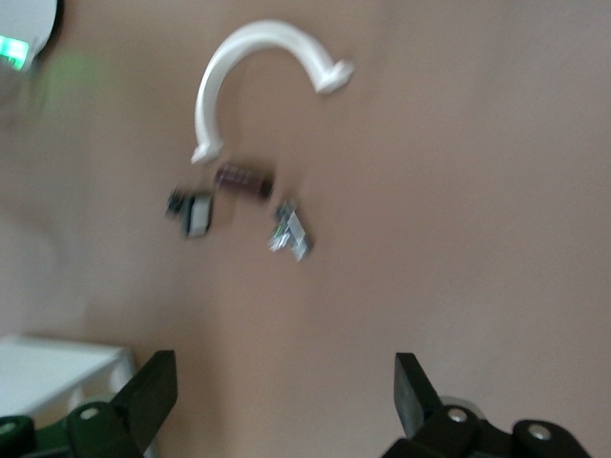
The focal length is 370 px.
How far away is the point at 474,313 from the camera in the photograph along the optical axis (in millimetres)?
348

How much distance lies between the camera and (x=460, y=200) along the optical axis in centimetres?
33.5

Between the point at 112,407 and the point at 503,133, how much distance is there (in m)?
0.330

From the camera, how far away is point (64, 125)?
556 mm

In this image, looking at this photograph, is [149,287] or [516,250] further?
[149,287]

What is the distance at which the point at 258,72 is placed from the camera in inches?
15.70

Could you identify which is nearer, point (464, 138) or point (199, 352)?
point (464, 138)

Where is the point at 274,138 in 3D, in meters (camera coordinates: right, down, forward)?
(-0.037, -0.103, 0.405)

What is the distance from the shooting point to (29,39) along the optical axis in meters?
0.504

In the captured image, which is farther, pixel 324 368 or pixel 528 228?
pixel 324 368

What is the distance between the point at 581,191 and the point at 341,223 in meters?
0.209

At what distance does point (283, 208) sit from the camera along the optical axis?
39.8 cm

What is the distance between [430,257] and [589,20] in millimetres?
219

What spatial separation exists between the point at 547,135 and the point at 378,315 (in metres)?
0.225

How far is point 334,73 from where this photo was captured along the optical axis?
1.119ft

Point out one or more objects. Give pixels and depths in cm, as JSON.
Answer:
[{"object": "hook", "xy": [260, 35], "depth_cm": 37.1}]

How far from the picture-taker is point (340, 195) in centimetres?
38.4

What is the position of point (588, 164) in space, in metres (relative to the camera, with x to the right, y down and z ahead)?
(0.221, -0.054, 0.289)
